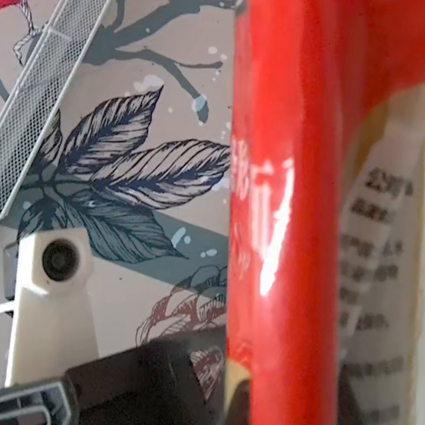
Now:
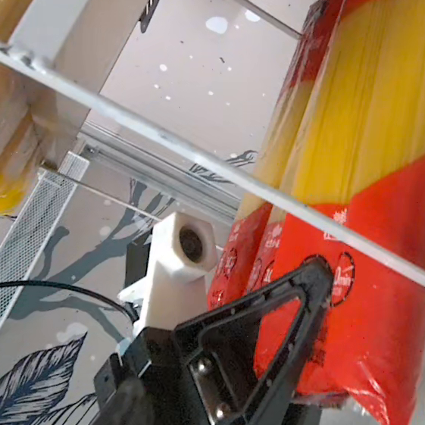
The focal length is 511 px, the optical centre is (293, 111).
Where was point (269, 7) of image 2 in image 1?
out of view
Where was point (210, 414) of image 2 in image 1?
hidden
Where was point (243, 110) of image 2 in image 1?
out of view
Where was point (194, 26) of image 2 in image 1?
out of view
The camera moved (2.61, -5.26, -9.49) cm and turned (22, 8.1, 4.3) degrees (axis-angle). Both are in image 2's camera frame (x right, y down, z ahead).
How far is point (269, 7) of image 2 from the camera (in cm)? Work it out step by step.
Match in image 1: out of view, so can't triangulate
Depth by eye ≈ 73.6 cm
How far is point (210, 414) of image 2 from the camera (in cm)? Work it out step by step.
Match in image 1: hidden, so can't triangulate
Depth by eye ≈ 21.1 cm
